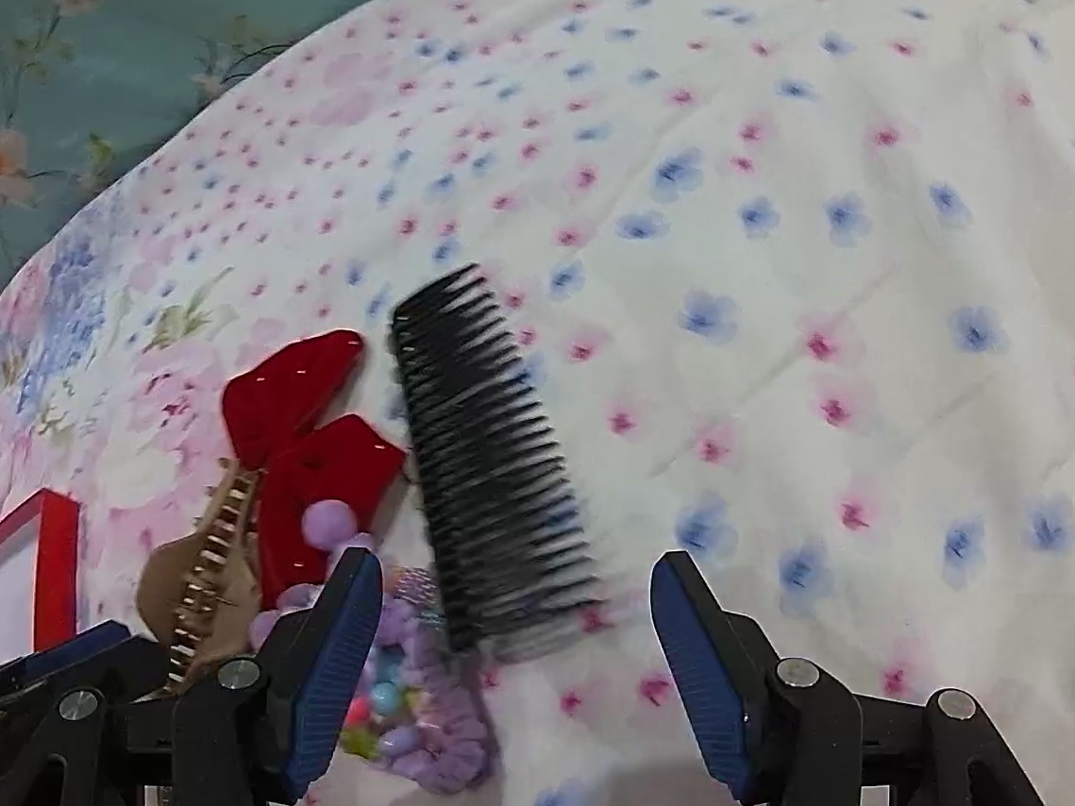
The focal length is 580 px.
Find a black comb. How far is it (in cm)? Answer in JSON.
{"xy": [501, 505], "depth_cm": 16.0}
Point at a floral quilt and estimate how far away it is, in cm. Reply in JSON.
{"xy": [853, 207], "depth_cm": 14.7}
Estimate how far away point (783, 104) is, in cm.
17.6
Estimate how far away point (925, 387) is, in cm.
11.8
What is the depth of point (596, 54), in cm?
24.4
